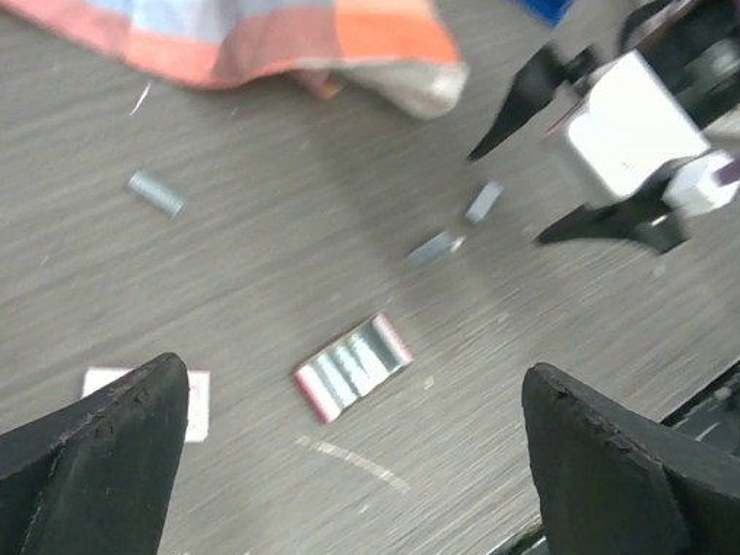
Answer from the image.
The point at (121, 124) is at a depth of 16in.
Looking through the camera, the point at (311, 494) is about 15in away.
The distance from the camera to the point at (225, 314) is 16in.
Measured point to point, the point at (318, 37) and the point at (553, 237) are 8in apart.
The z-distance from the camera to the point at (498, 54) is 21in.
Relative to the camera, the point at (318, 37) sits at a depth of 15in.
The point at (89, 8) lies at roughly 16in from the camera.
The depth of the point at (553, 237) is 16in.
